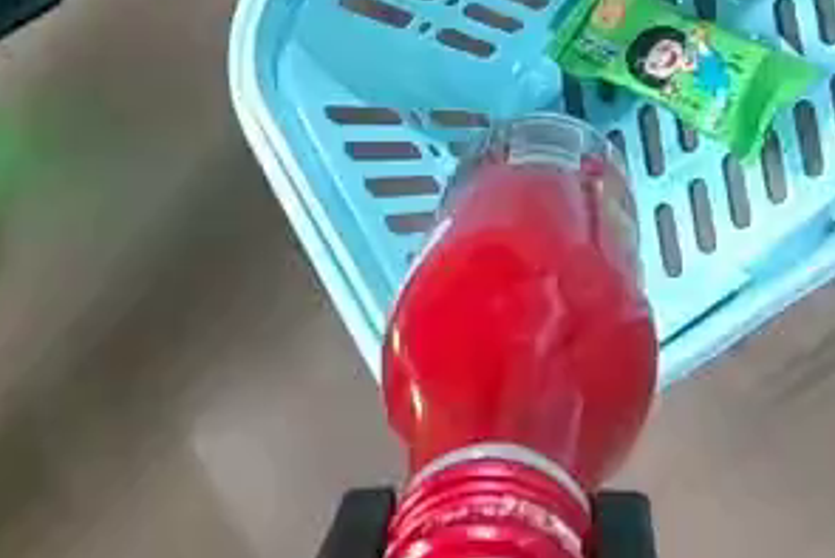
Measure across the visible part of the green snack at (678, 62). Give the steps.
Real size ≈ 11.9 cm
Edge pixels: (570, 5), (778, 115)
Size in the image = sqrt((778 - 570)^2 + (115 - 5)^2) = 235 px
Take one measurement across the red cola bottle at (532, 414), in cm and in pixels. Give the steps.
Real size ≈ 4.2 cm
Edge pixels: (389, 414), (643, 414)
Size in the image = 643 - 389 = 254 px
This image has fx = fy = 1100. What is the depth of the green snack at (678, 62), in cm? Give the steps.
Depth = focal length * real size / size in the image = 1100 * 11.9 / 235 = 55.7 cm
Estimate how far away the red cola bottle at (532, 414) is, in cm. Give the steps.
Depth = focal length * real size / size in the image = 1100 * 4.2 / 254 = 18.2 cm
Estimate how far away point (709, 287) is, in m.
0.549
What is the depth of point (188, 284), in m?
0.700
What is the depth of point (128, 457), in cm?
71.5
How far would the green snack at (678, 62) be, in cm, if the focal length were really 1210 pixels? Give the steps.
Depth = focal length * real size / size in the image = 1210 * 11.9 / 235 = 61.3 cm
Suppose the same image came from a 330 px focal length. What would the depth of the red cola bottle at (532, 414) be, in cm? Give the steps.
Depth = focal length * real size / size in the image = 330 * 4.2 / 254 = 5.5 cm
